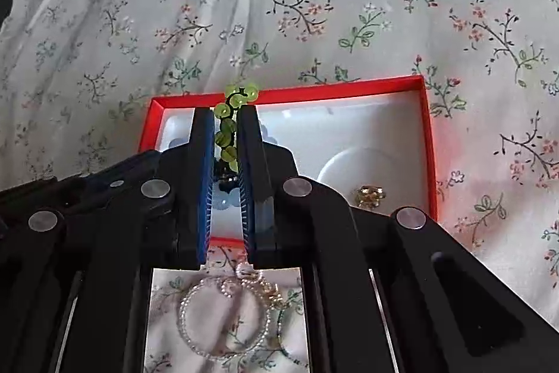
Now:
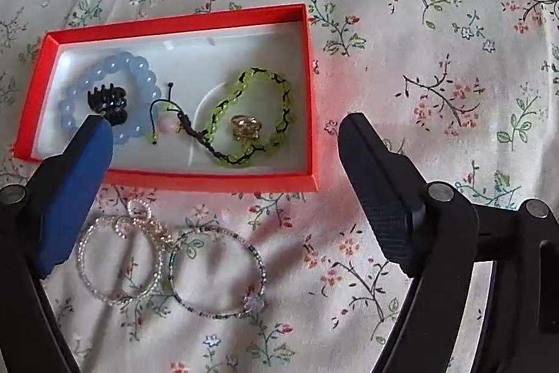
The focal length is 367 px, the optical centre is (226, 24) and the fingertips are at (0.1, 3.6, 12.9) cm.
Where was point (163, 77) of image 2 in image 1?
[283, 144]
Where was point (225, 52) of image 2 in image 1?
[344, 121]
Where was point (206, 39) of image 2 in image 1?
[325, 108]
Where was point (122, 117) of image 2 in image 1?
[232, 185]
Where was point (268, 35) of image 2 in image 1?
[387, 105]
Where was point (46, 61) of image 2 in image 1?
[152, 126]
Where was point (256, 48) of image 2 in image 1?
[376, 117]
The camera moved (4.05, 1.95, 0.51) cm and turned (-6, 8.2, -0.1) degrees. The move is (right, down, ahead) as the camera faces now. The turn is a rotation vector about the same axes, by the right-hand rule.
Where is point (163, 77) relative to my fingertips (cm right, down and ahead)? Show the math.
Same point in image 1: (283, 144)
Lens distortion: small
Without the rotation = (283, 144) rotated by (6, -8.2, 0.1) degrees = (229, 102)
Disparity in x = 229 - 163 = 66 px
Pixels from centre = 229 - 226 = 3 px
Depth = (focal length * move right - pixels from centre * move ahead) / disparity = (367 * 4.05 - 3 * 0.51) / 66 = (1486.35 - 1.53) / 66 = 1484.82 / 66 = 22.5 cm
Right of the camera = (x - centre x) * depth / focal length = (163 - 226) * 22.5 / 367 = -3.9 cm
Down from the camera = (y - centre y) * depth / focal length = (77 - 24) * 22.5 / 367 = 3.2 cm
From the fingertips = (right, down, depth) - fingertips = (-3.9, 3.2, 22.5) - (0.1, 3.6, 12.9) = (-4.0, -0.4, 9.6) cm
Between the fingers? no
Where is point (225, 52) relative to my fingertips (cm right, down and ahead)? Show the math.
Same point in image 1: (344, 121)
Lens distortion: too large to triangulate
Depth by eye ≈ 21.4 cm
Right of the camera = (x - centre x) * depth / focal length = (225 - 226) * 21.4 / 367 = -0.1 cm
Down from the camera = (y - centre y) * depth / focal length = (52 - 24) * 21.4 / 367 = 1.6 cm
From the fingertips = (right, down, depth) - fingertips = (-0.1, 1.6, 21.4) - (0.1, 3.6, 12.9) = (-0.2, -2.0, 8.5) cm
Between the fingers? no
